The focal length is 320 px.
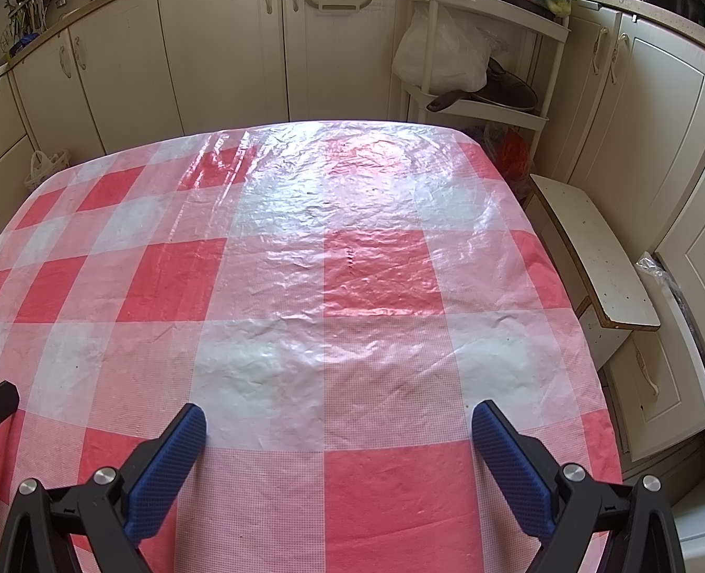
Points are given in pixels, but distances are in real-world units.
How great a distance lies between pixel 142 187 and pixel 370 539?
10.84 inches

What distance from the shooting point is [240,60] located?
0.74 m

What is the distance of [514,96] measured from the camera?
0.67 meters

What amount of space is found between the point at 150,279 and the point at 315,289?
0.307 ft

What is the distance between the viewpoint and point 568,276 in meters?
0.51

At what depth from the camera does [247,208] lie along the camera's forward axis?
0.19 metres

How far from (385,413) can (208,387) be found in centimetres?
7.1

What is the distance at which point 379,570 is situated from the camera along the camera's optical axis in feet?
0.24

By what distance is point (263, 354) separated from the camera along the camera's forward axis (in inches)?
5.00

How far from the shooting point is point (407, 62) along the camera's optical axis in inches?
24.52

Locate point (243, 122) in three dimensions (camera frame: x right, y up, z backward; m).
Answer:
(-0.344, 0.542, -0.906)

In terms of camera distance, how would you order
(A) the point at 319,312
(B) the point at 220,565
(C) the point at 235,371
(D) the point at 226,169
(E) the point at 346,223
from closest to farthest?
(B) the point at 220,565
(C) the point at 235,371
(A) the point at 319,312
(E) the point at 346,223
(D) the point at 226,169

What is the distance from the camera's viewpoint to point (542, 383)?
0.12 metres

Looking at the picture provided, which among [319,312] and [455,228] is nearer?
[319,312]

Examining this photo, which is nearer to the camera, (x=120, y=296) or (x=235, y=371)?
(x=235, y=371)

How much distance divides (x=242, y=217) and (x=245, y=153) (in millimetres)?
86

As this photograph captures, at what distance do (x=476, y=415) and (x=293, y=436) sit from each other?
2.66 inches

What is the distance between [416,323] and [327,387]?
4.8 cm

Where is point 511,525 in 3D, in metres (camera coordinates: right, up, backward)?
(0.060, -0.084, -0.082)

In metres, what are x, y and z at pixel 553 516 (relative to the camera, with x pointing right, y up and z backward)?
(0.049, -0.052, -0.050)

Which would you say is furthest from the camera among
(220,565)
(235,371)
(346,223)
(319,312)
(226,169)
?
(226,169)

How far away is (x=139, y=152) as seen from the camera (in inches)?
10.03

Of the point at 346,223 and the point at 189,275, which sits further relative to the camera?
the point at 346,223
